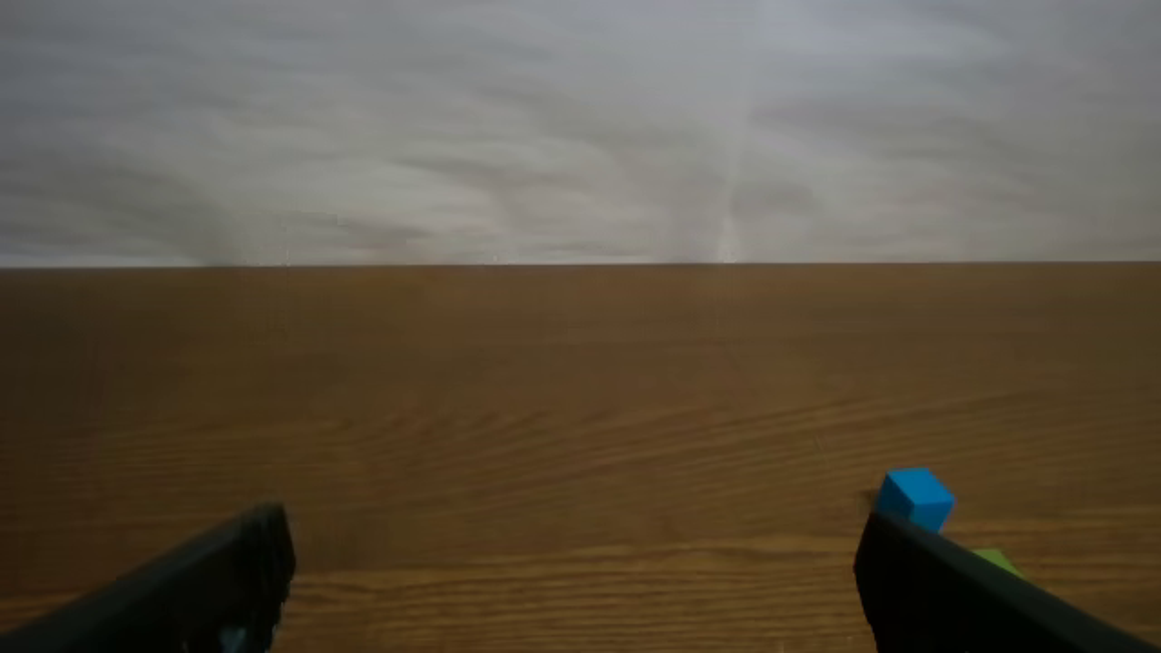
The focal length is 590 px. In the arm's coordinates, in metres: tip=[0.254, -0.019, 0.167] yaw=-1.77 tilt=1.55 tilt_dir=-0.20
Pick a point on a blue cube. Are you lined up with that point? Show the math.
Blue cube: pixel (917, 497)
Where the gripper would land if lowered straight down: below the picture
Error right in the picture ≈ 0.191 m
Error up in the picture ≈ 0.186 m
Picture right, in the arm's axes = (cos(yaw), sin(yaw)) = (cos(-1.77), sin(-1.77)) = (-0.198, -0.980)
Picture up, in the arm's axes = (-sin(yaw), cos(yaw)) = (0.980, -0.198)
Move = error right · picture right + error up · picture up = 0.191 · (-0.198, -0.980) + 0.186 · (0.980, -0.198) = (0.144, -0.224) m
Target = tip + move = (0.254, -0.019) + (0.144, -0.224) = (0.398, -0.243) m
Length of the move = √(0.144² + (-0.224)²) = 0.266 m
Lined up (within 0.02 m)? 0.266 ≥ 0.02, so no
